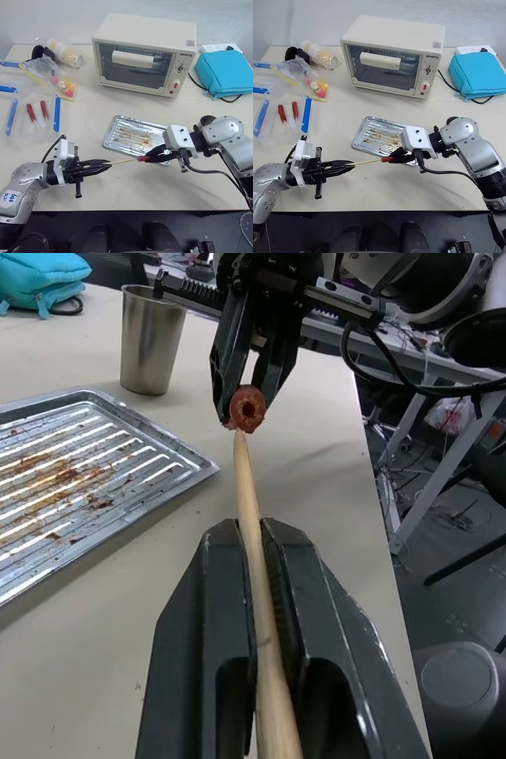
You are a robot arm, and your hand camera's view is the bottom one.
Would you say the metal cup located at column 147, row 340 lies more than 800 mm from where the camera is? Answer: No
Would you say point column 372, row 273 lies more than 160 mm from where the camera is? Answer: Yes
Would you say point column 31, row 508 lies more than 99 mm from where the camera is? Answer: Yes
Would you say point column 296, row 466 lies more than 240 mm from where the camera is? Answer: Yes
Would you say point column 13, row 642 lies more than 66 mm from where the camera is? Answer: Yes
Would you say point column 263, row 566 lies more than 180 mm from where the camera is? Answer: No
